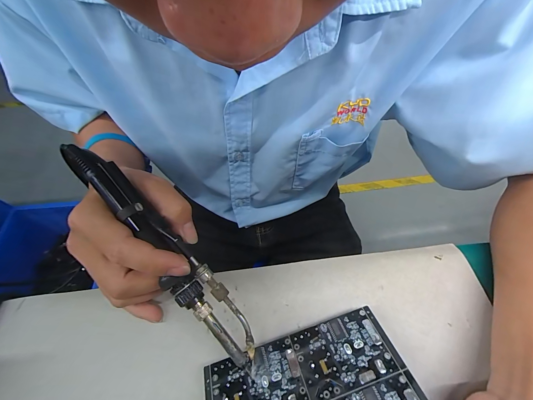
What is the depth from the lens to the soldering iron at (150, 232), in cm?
18.3
